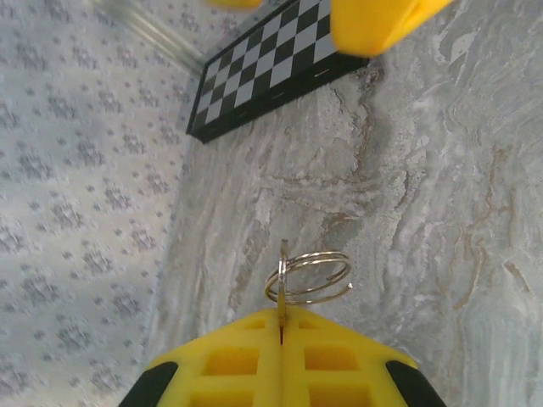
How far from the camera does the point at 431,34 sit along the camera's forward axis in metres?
0.371

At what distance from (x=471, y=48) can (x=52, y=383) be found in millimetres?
665

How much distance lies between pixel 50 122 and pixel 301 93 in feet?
1.308

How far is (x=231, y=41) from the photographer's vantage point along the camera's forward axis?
67.1cm

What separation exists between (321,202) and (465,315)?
0.607 ft

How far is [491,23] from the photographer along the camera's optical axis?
32.8cm

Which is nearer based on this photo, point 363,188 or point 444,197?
point 444,197

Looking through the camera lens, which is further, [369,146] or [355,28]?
[369,146]

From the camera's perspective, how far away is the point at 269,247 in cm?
41.8

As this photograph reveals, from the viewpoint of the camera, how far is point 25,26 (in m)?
0.529

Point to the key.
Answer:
[282, 275]

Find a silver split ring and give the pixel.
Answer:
(308, 277)

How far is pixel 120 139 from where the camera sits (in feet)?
1.989

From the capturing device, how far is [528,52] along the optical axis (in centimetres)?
29.4

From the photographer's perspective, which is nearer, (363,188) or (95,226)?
(363,188)

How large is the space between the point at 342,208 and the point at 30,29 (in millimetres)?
573

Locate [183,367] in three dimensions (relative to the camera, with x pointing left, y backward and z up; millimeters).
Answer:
(16, -62, -31)

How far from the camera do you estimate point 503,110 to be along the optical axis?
0.291m

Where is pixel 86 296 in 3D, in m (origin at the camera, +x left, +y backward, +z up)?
(0.285, -0.514, -0.145)
